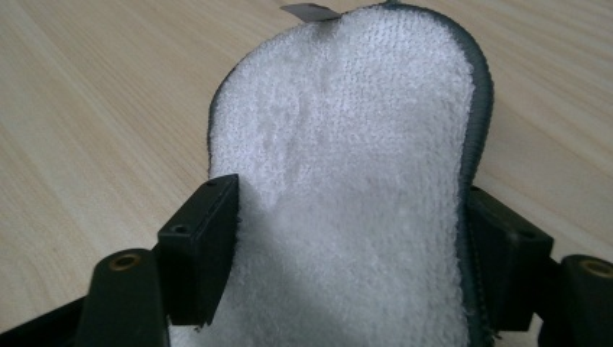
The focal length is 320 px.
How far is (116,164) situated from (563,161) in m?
0.173

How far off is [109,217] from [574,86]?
0.622 ft

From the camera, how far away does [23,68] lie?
15.6 centimetres

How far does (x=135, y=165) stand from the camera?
0.130 m

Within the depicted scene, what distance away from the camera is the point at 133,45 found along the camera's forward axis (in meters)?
0.154

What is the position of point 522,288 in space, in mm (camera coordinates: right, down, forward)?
(46, 24, 66)

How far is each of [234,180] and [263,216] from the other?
0.014m

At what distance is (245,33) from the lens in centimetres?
14.9

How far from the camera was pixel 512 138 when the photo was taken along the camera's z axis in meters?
0.117

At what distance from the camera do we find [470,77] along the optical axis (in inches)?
3.43

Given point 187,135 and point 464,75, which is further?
point 187,135

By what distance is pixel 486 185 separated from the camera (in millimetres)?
112

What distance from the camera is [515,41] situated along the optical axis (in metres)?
0.132

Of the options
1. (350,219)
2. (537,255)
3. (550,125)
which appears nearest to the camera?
(537,255)

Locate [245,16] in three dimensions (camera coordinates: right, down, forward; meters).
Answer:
(-0.030, -0.077, 0.153)

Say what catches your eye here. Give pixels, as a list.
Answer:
- insole (354, 180)

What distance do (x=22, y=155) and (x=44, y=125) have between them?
16 mm

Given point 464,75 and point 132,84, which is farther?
point 132,84
